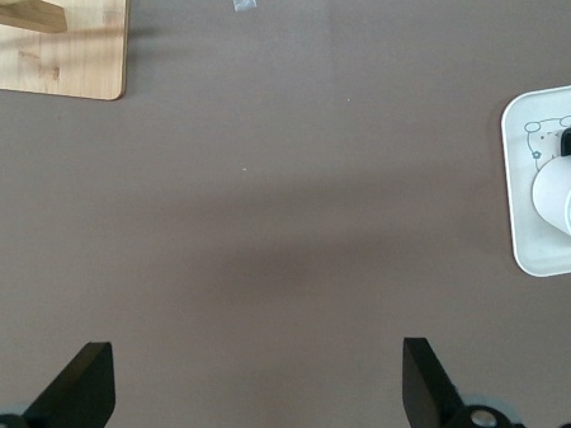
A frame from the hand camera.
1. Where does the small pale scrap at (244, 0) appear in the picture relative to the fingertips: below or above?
Above.
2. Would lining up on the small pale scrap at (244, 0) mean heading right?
nope
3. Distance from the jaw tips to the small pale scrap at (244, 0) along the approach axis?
394 millimeters forward.
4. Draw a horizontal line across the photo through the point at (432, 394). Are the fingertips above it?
Yep.
